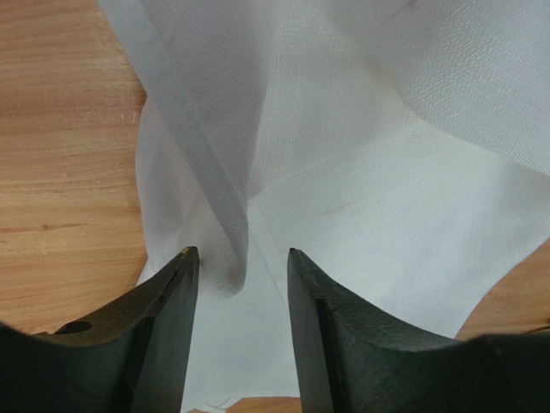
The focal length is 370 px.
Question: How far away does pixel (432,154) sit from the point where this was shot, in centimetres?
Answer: Estimated at 18.0 cm.

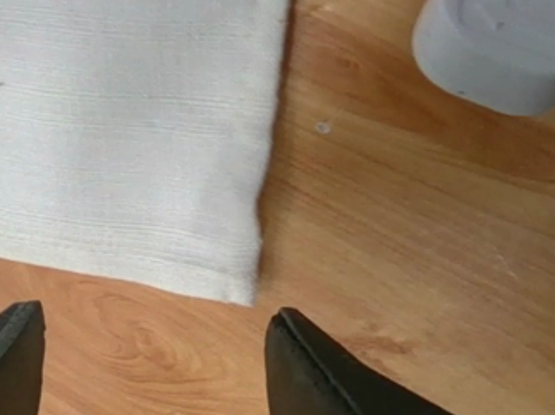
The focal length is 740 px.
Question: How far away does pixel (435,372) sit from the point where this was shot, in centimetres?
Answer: Estimated at 19.5 cm.

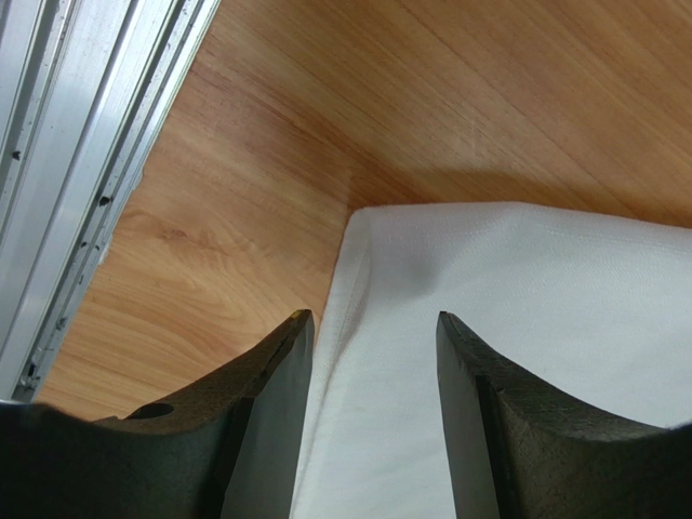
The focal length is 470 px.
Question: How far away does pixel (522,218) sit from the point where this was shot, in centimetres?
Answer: Estimated at 15.3 cm.

